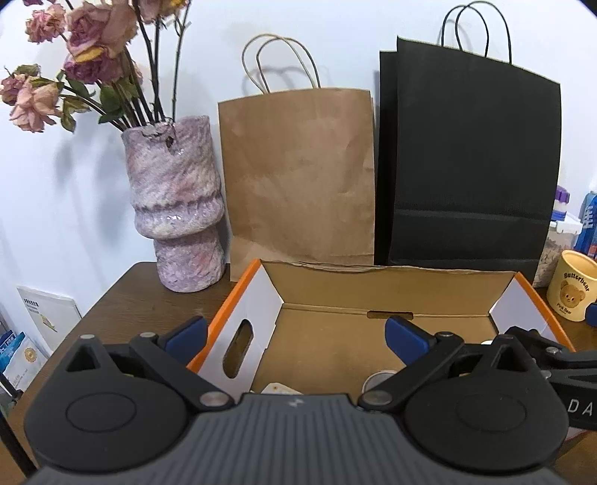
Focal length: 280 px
The distance from the camera to the surface at <519, 319> is 23.5 cm.
From the viewpoint of this photo, the surface at <322, 62> is 32.7 cm away.
Comparing the surface at <180, 175> and the surface at <293, 366>, the smaller distance from the camera belongs to the surface at <293, 366>.
Comparing how far the surface at <249, 422> and the surface at <143, 125> are from the camera, the farther is the surface at <143, 125>.
